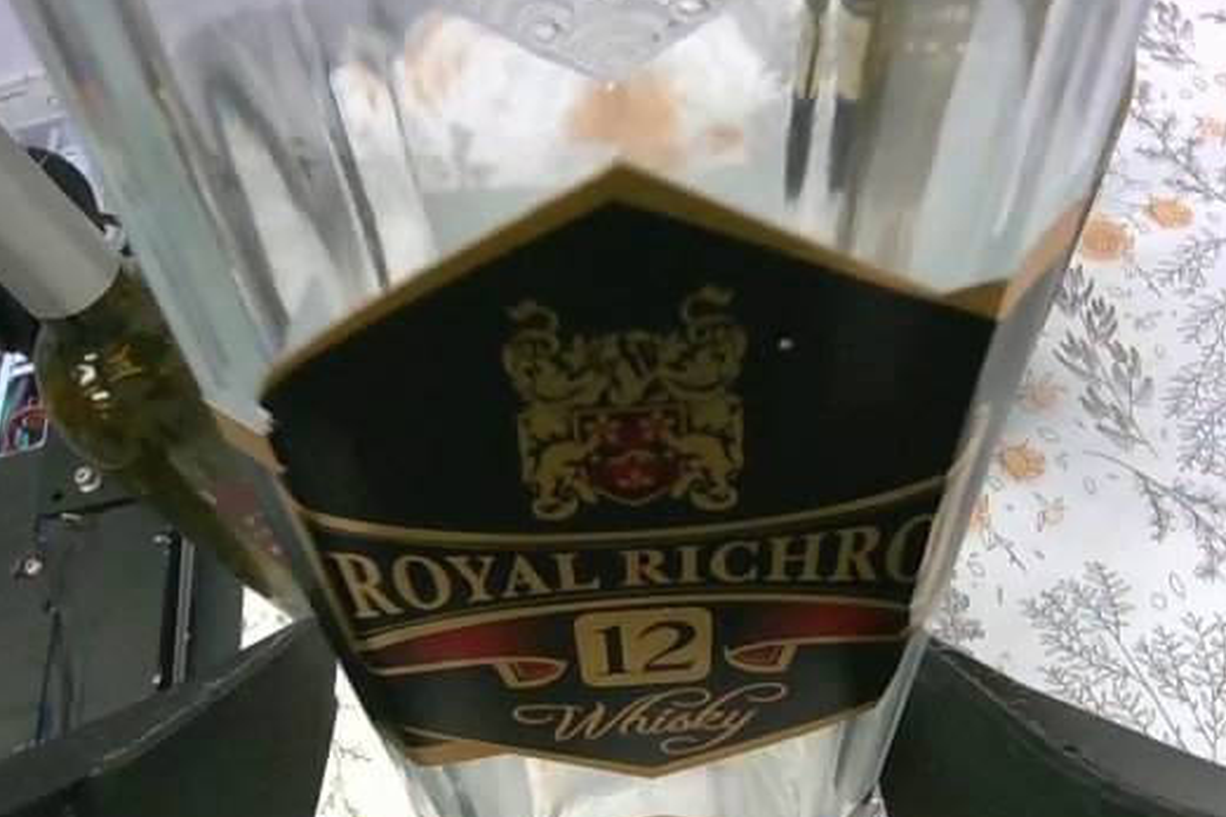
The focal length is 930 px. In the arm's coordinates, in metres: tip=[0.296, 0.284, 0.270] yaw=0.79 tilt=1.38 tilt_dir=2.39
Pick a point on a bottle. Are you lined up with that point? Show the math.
Bottle: pixel (118, 389)
Where the gripper would land if lowered vertically: (591, 643)
Offset right in the image ≈ -0.154 m
Offset up in the image ≈ 0.114 m
Image right, in the arm's axes = (cos(yaw), sin(yaw)) = (cos(0.79), sin(0.79)) = (0.704, 0.710)
Image up, in the arm's axes = (-sin(yaw), cos(yaw)) = (-0.710, 0.704)
Move = offset right · image right + offset up · image up = -0.154 · (0.704, 0.710) + 0.114 · (-0.710, 0.704) = (-0.189, -0.029) m
Goal = tip + move = (0.296, 0.284) + (-0.189, -0.029) = (0.107, 0.255) m
Length of the move = √((-0.189)² + (-0.029)²) = 0.191 m
Lined up (within 0.02 m)? 0.191 ≥ 0.02, so no
